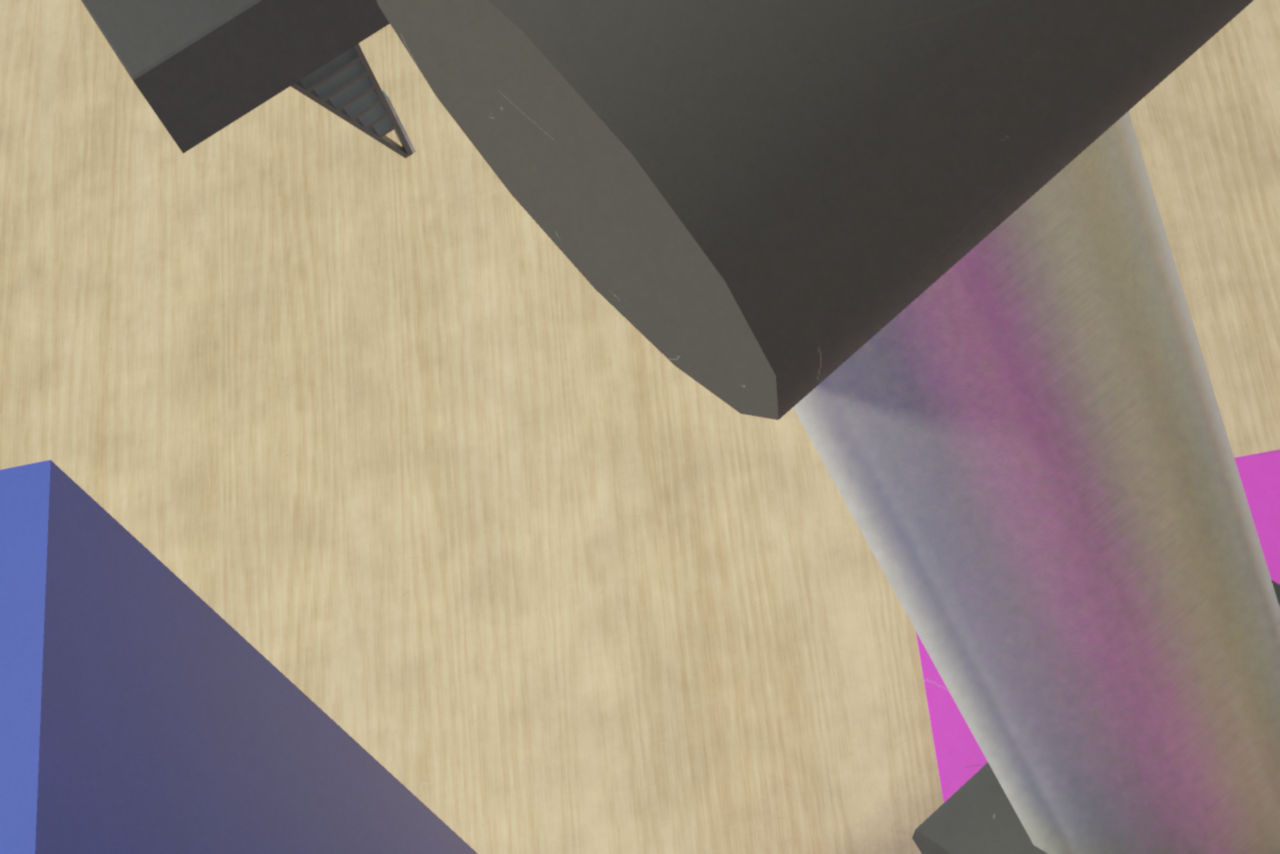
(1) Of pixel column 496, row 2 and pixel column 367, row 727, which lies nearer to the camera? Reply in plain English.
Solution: Depth-wise, of pixel column 496, row 2 and pixel column 367, row 727, the nearer is pixel column 496, row 2.
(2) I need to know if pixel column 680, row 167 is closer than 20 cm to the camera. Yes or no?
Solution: no
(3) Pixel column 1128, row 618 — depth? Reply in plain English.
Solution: Pixel column 1128, row 618 has a depth from the camera of 43.6 cm.
